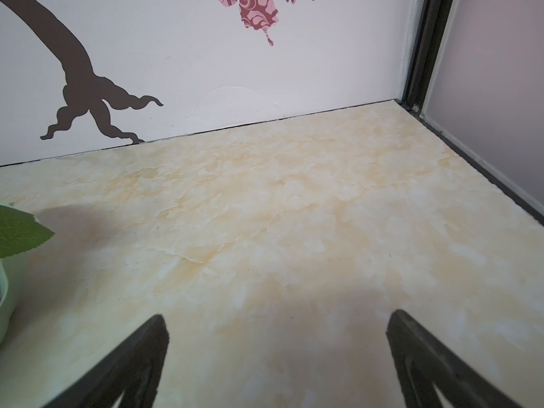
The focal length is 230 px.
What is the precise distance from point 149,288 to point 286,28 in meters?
0.42

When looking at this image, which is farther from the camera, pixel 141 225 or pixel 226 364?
pixel 141 225

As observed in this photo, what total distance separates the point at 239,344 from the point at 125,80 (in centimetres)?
46.3

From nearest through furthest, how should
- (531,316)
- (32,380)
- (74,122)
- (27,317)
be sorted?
(531,316), (32,380), (27,317), (74,122)

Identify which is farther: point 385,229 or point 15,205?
point 15,205

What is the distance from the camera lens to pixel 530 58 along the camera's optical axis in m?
0.24

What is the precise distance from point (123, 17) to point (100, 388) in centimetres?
48.6

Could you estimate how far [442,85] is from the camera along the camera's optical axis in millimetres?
379

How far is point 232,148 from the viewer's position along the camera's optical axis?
0.37 metres

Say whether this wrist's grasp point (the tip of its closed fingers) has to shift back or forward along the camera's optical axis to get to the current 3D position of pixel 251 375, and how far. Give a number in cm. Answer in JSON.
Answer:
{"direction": "forward", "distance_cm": 6.4}

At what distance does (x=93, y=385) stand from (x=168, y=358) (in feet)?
0.43

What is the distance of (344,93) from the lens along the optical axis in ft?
1.46

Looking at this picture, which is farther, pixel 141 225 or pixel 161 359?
pixel 141 225

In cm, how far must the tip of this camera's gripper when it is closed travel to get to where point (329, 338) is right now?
9.3

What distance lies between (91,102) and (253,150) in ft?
1.10

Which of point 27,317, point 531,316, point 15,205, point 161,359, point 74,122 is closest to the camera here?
point 161,359

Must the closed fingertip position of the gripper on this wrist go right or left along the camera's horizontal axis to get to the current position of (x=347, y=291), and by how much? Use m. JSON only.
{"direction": "right", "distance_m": 0.061}

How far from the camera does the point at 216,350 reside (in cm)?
17.5

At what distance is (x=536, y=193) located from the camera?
0.838ft

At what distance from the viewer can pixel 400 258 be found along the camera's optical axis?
199 millimetres

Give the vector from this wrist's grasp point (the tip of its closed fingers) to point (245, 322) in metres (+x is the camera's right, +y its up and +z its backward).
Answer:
(-0.022, -0.040, -0.088)

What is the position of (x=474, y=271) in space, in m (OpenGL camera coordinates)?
(0.163, -0.051, -0.182)

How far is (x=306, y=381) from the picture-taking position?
0.15m

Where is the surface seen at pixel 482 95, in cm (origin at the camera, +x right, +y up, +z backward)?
(29.6, 14.4, -30.7)

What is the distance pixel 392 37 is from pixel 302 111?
0.20 m

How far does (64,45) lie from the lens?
15.03 inches

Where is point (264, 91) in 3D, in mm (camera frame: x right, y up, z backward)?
(-15, 206, -438)
